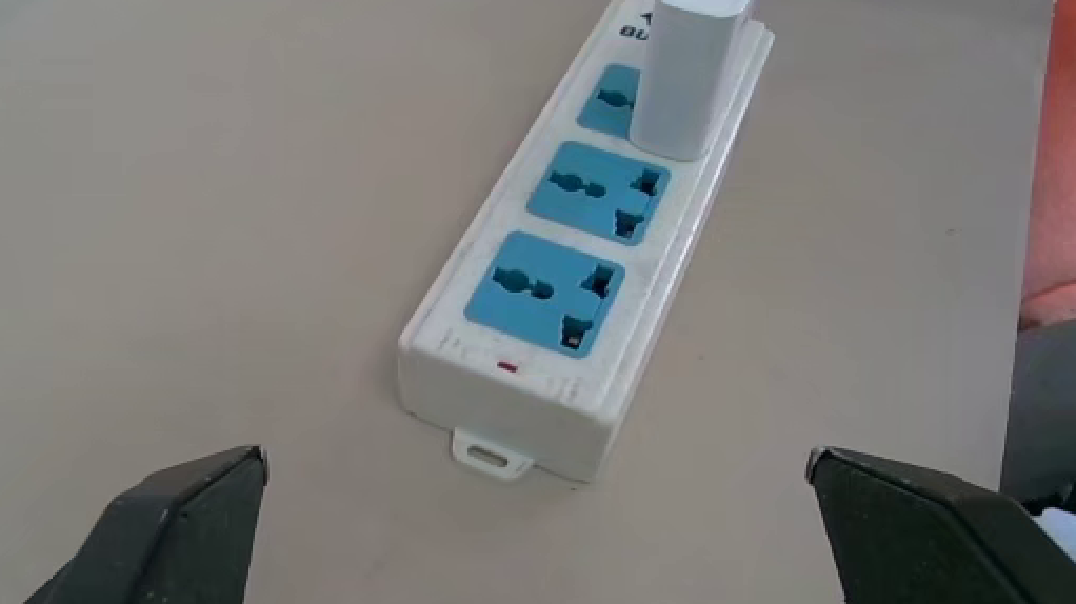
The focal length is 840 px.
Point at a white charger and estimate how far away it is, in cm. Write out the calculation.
Pixel: (695, 47)
Edges: (650, 25), (733, 43)
Size in pixels = √((733 − 650)² + (43 − 25)²) = 85 px
Actual size ≈ 2.1 cm
Depth = focal length × actual size ÷ size in pixels = 840 × 2.1 ÷ 85 = 20.8 cm
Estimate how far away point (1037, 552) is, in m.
0.070
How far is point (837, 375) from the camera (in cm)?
23.2
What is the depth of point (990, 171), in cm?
27.5
